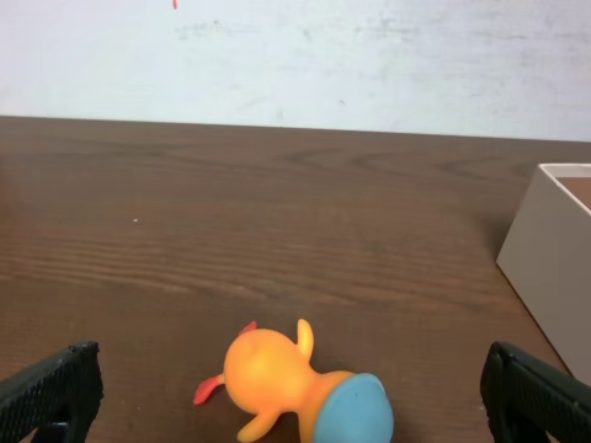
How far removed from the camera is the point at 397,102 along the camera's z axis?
22.81 inches

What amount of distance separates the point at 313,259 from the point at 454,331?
0.13 metres

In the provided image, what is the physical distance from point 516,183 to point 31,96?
0.70 m

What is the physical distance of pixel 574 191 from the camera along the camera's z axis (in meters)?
0.32

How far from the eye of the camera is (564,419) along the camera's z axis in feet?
0.23

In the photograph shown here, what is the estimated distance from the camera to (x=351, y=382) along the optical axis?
7.82 inches

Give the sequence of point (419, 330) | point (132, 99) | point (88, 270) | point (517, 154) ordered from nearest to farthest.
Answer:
point (419, 330) → point (88, 270) → point (517, 154) → point (132, 99)

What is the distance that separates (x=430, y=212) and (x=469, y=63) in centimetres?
24.7

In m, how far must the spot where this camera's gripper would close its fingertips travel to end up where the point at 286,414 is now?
0.17

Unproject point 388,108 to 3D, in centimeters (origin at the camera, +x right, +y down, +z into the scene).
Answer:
(13.5, -16.4, 58.6)

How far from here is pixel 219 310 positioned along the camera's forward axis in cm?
31.5

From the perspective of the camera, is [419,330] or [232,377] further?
[419,330]

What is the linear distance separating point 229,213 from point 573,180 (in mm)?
307

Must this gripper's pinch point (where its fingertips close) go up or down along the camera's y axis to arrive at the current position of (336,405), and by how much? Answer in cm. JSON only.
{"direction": "down", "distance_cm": 5.4}

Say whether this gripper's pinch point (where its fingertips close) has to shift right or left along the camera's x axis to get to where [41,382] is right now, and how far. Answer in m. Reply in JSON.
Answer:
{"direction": "left", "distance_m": 0.045}

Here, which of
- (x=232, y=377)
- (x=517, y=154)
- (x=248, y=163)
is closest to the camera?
(x=232, y=377)

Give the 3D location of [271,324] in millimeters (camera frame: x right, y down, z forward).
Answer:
(-18, 79, 305)

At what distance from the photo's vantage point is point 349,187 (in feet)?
1.55

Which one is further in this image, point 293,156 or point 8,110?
point 8,110

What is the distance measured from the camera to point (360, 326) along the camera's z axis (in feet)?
1.01

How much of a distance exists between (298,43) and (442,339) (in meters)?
0.42

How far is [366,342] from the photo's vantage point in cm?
29.5

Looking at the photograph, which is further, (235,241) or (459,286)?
(235,241)

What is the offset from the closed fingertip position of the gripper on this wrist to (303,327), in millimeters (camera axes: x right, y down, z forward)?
(8, 34, 160)

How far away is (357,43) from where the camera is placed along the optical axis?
53.6 cm

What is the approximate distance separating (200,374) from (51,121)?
20.96 inches

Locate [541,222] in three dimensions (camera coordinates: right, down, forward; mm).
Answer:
(182, 0, 298)
